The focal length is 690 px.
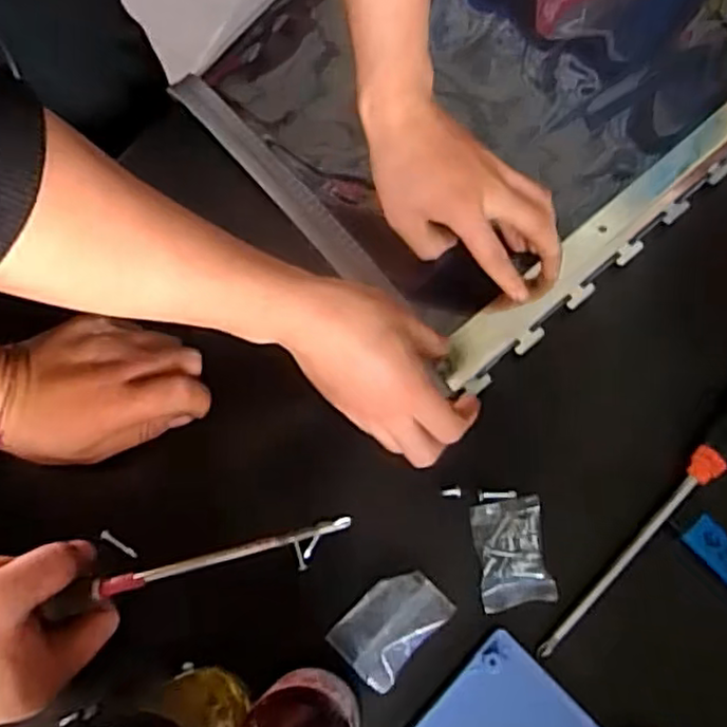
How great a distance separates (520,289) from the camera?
17.94 inches

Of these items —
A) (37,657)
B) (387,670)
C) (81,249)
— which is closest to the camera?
(81,249)

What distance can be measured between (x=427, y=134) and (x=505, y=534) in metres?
0.254

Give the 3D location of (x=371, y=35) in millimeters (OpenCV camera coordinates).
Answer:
(5, -192, 388)

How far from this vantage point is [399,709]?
1.446 feet

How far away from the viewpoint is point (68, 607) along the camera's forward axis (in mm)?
393

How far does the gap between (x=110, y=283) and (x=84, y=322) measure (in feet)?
0.569

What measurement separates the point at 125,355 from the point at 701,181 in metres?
0.417

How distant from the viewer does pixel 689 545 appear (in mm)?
430

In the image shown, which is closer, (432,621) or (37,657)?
(37,657)

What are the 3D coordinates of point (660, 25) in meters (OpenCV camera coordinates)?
(0.296, -0.336, 0.641)

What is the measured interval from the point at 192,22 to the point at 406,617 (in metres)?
1.141

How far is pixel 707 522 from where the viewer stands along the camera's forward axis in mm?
430

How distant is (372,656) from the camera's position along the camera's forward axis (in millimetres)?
424

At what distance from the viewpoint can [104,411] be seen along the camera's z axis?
0.417 metres

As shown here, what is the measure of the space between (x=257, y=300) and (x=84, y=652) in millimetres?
219

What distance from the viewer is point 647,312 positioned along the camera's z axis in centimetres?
56.1

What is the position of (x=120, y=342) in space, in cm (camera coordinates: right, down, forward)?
(-14.9, -1.4, 43.8)

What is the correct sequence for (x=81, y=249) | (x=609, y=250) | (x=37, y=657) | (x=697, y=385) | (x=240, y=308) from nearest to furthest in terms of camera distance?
(x=81, y=249) < (x=240, y=308) < (x=37, y=657) < (x=609, y=250) < (x=697, y=385)

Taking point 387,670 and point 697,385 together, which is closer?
point 387,670

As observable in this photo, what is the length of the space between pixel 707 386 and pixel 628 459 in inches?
3.33

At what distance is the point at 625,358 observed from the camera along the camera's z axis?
557mm

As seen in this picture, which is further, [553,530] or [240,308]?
[553,530]
